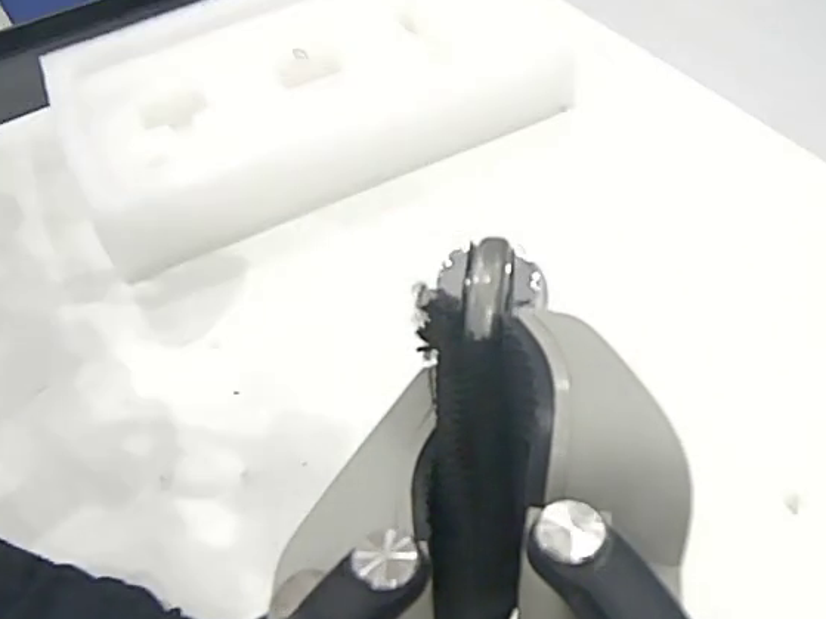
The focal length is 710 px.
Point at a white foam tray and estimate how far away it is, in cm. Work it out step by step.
Position in the image: (315, 87)
Endpoints: (80, 187), (534, 5)
Apparent span = √((534 - 80)² + (187 - 5)²) = 489 px
True span ≈ 30.3 cm
Distance = focal length · true span / apparent span = 710 · 30.3 / 489 = 44.0 cm
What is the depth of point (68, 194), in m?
0.451
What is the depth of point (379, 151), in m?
0.414
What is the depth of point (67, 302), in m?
0.389
